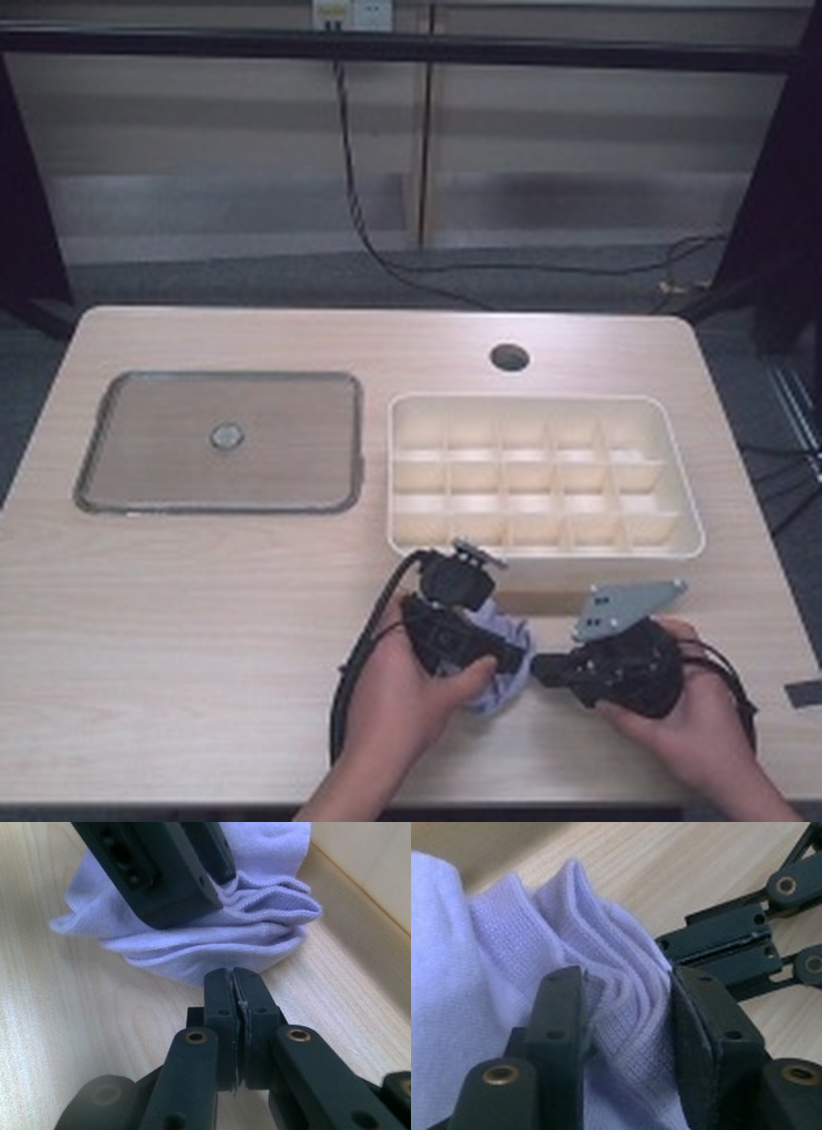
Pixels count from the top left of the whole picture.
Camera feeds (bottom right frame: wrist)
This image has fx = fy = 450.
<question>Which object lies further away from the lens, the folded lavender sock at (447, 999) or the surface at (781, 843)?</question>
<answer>the surface at (781, 843)</answer>
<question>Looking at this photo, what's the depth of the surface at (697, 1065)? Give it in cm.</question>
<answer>about 7.9 cm</answer>
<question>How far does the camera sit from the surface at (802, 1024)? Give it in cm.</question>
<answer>about 18.1 cm</answer>
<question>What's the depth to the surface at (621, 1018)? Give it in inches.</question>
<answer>about 3.7 in</answer>
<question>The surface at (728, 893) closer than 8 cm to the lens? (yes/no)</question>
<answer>no</answer>
